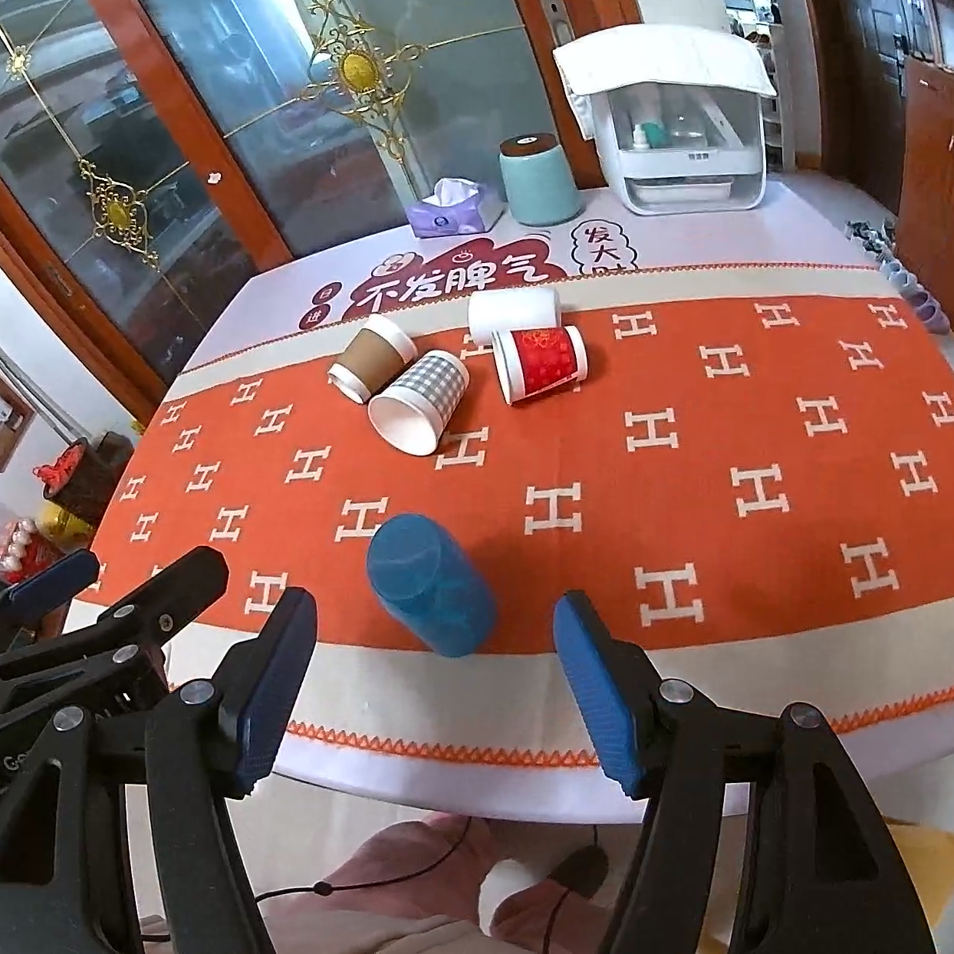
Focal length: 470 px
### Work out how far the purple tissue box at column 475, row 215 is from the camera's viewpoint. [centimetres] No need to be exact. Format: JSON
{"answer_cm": 68}

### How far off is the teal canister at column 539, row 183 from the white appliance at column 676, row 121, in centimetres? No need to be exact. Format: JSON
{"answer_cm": 25}

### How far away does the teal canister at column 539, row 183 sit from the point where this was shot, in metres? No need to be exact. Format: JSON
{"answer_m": 0.60}

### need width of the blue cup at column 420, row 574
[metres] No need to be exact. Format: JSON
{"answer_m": 0.06}

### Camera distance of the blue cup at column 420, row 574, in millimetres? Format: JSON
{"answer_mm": 267}

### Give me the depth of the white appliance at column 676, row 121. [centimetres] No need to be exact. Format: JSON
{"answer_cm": 46}

